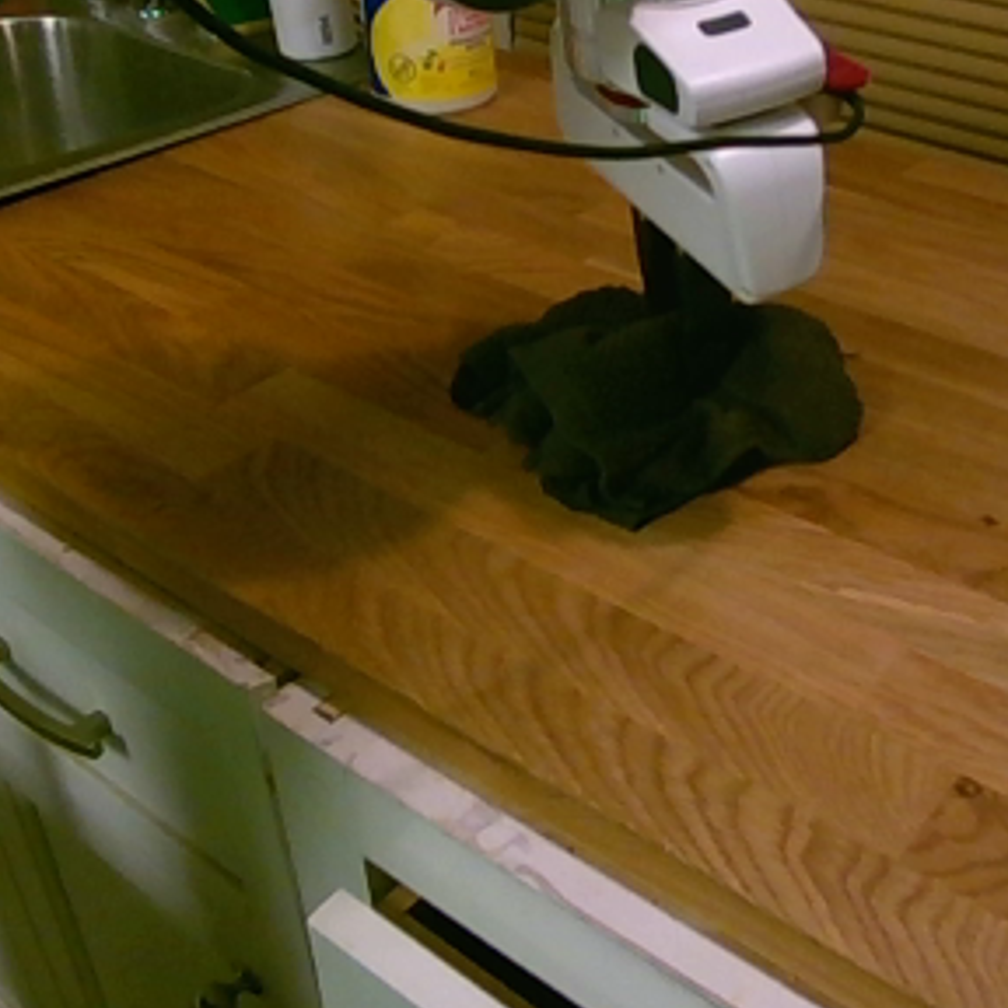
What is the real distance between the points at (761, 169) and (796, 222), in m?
0.028
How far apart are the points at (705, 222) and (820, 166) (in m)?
0.057
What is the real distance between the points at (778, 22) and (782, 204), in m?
0.072
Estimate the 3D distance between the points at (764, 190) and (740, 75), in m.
0.046
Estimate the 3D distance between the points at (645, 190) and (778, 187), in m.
0.101
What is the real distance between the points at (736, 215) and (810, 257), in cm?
4.1
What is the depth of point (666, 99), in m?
0.537
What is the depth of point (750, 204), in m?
0.541
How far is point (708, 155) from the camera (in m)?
0.537
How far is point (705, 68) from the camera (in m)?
0.526
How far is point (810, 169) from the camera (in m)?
0.548
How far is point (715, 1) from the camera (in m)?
0.551
